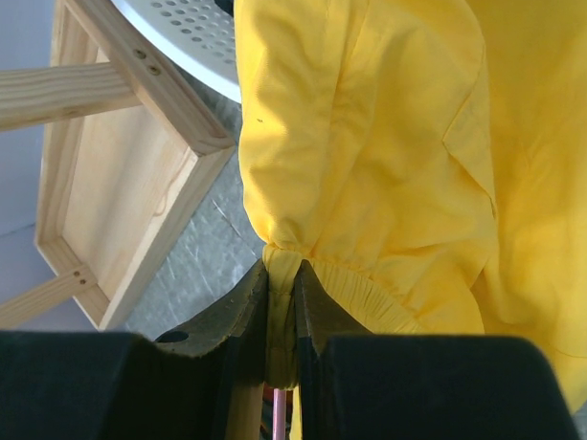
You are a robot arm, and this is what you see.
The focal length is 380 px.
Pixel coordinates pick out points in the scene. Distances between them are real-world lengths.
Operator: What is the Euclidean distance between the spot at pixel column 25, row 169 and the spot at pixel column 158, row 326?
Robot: Measured in 3D, the distance from the spot at pixel column 25, row 169 to the spot at pixel column 158, row 326 is 15.0 inches.
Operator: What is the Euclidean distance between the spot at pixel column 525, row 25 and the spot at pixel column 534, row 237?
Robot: Measured in 3D, the distance from the spot at pixel column 525, row 25 to the spot at pixel column 534, row 237 is 5.0 inches.
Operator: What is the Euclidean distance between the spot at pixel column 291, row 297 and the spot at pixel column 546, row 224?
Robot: Measured in 3D, the distance from the spot at pixel column 291, row 297 to the spot at pixel column 546, row 224 is 7.4 inches.
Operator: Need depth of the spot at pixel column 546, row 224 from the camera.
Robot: The camera depth at the spot at pixel column 546, row 224 is 9.0 inches.
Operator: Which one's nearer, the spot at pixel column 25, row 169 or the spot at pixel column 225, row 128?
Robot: Looking at the spot at pixel column 25, row 169 and the spot at pixel column 225, row 128, the camera sits closer to the spot at pixel column 225, row 128.
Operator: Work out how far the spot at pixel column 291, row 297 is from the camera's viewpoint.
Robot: From the look of it, the spot at pixel column 291, row 297 is 5.0 inches from the camera.
